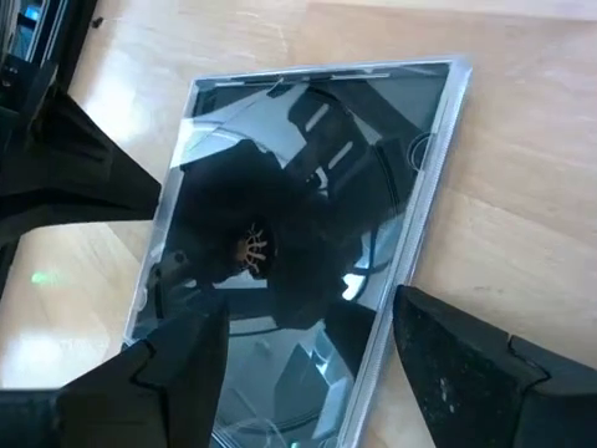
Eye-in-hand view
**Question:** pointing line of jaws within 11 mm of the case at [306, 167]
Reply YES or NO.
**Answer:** NO.

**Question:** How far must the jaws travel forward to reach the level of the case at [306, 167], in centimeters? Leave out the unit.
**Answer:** 4.3

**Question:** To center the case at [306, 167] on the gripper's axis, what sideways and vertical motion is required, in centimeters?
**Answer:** right by 0.3; up by 2.7

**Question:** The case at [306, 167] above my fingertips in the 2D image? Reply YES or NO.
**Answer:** YES.

